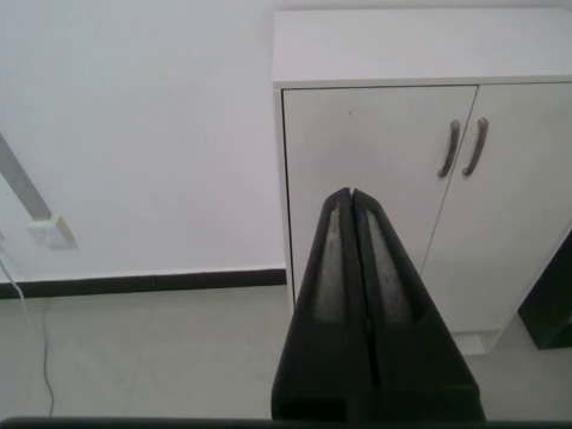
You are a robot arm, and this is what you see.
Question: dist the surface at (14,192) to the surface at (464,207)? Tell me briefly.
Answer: I'd say 1.07 metres.

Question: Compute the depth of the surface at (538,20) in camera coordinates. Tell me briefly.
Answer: Maybe 0.69 metres.

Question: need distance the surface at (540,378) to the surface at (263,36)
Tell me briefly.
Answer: ~1.22 metres

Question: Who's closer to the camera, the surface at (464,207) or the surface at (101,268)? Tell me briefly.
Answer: The surface at (464,207) sits closer.

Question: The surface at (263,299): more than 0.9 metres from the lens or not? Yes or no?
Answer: Yes.

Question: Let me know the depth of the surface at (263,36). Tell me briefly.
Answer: Depth: 0.79 metres.

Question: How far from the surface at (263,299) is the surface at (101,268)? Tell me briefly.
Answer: 0.53 metres

